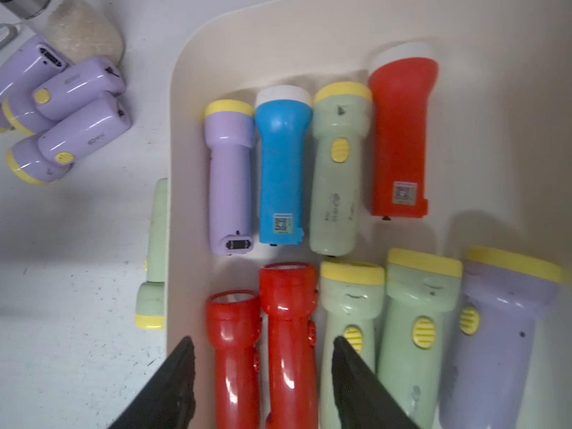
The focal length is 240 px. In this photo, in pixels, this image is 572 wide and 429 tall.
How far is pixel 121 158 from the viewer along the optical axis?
253 mm

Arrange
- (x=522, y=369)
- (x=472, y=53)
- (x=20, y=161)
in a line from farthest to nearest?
(x=20, y=161) > (x=472, y=53) > (x=522, y=369)

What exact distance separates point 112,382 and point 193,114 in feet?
0.841

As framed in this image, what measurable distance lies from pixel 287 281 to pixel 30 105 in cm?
31.6

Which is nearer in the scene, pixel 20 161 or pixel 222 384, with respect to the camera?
pixel 222 384

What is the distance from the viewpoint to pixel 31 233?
0.257 metres

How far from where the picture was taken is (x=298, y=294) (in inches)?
6.79

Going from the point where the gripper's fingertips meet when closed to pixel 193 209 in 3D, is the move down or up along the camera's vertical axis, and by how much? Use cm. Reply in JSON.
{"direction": "up", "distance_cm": 5.3}

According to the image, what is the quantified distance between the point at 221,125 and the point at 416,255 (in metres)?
0.169

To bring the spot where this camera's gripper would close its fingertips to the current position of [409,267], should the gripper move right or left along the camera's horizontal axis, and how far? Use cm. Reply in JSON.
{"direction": "right", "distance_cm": 8.9}

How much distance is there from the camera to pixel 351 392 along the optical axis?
79 mm

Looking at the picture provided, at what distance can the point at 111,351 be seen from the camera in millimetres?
231

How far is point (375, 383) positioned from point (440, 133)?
0.205 meters

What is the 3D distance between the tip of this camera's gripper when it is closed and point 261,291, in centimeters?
8.8

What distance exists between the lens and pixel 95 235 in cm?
24.7

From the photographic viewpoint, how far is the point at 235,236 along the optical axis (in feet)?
0.626

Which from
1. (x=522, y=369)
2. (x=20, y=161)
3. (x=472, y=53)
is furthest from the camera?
(x=20, y=161)

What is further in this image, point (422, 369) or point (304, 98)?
point (304, 98)

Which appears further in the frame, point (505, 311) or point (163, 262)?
point (163, 262)

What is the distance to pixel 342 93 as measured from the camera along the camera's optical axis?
180 mm

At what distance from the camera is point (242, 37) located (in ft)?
0.600

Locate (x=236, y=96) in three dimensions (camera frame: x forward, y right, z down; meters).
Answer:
(0.231, -0.049, -0.108)

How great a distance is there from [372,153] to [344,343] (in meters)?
0.154

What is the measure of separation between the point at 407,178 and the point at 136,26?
0.337 m

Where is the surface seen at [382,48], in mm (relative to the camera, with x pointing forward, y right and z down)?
(204, 77, -126)

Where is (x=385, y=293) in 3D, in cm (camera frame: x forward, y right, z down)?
(17.5, 6.8, 5.1)

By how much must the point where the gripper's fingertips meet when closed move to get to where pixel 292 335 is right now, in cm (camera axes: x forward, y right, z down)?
(7.9, 1.3, 3.1)
